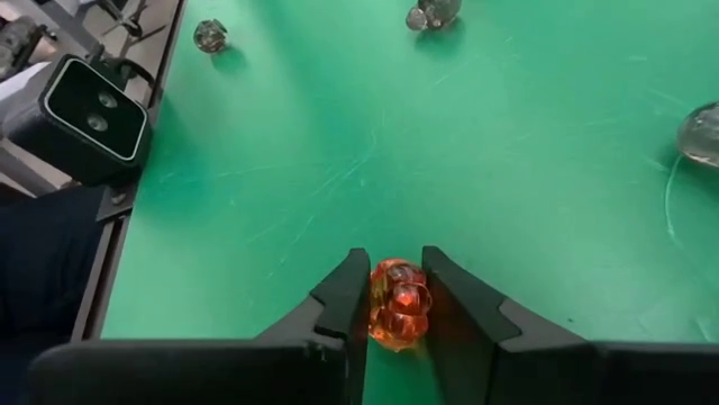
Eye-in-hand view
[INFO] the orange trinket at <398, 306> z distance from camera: 4 inches
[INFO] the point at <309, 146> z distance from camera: 6 inches
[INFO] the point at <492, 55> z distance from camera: 6 inches
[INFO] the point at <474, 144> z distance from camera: 5 inches
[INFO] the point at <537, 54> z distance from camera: 6 inches
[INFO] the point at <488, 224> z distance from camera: 4 inches
